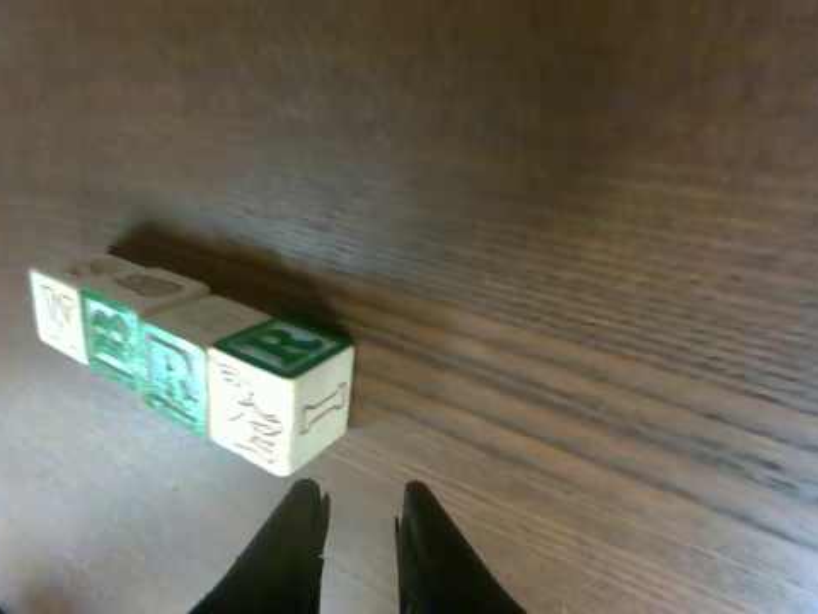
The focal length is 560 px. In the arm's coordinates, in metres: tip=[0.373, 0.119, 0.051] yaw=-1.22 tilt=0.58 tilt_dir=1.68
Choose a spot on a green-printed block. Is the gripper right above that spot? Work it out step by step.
Green-printed block: pixel (282, 347)
Going straight down, the gripper lands at: (483, 383)
Error right in the picture: about -0.051 m
Error up in the picture: about 0.005 m
Picture right, in the arm's axes = (cos(yaw), sin(yaw)) = (cos(-1.22), sin(-1.22)) = (0.344, -0.939)
Picture up, in the arm's axes = (-sin(yaw), cos(yaw)) = (0.939, 0.344)
Move = error right * picture right + error up * picture up = -0.051 * (0.344, -0.939) + 0.005 * (0.939, 0.344) = (-0.013, 0.050) m
Target = tip + move = (0.373, 0.119) + (-0.013, 0.050) = (0.360, 0.169) m
Length of the move = sqrt((-0.013)^2 + 0.050^2) = 0.052 m
Lined up (within 0.02 m)? 0.052 >= 0.02, so no
